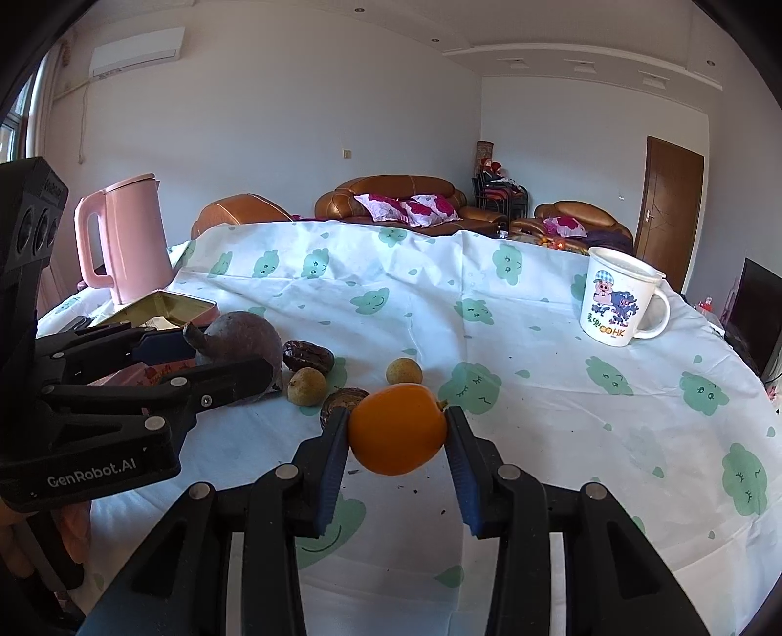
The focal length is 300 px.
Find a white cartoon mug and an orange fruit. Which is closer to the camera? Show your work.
White cartoon mug: pixel (620, 290), depth ~ 25.3 cm
Orange fruit: pixel (397, 427), depth ~ 10.4 cm
Depths: 10.4 < 25.3
Closer to the camera: orange fruit
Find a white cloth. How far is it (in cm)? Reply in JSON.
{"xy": [470, 306], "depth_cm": 35.2}
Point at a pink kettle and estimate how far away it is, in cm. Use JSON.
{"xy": [142, 265], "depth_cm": 37.0}
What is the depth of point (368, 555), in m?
0.118
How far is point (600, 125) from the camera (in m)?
2.520
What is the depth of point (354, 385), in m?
0.229
